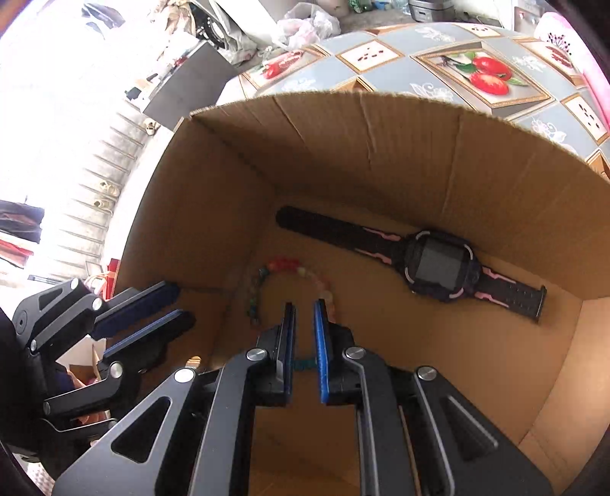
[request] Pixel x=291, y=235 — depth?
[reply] 19.6 centimetres.
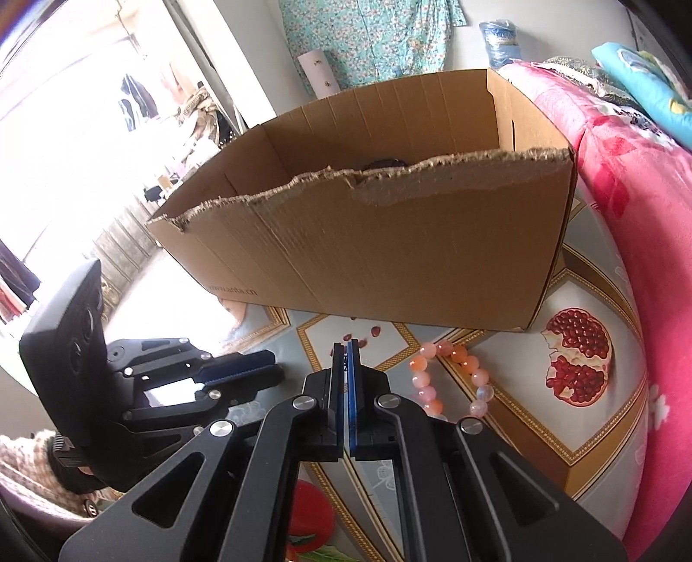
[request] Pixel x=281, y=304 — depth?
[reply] 21.4 centimetres.
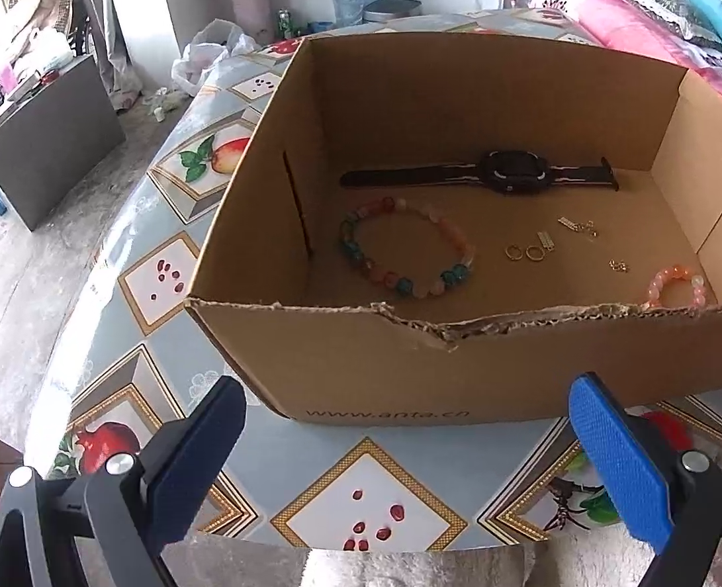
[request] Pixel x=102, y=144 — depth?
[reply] 128.7 centimetres.
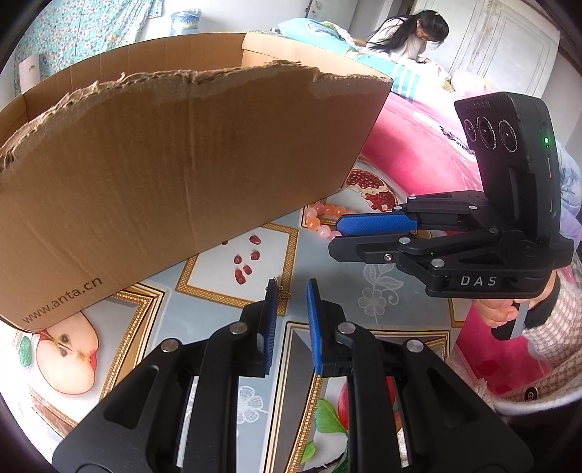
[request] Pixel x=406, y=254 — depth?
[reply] 11.4 centimetres.
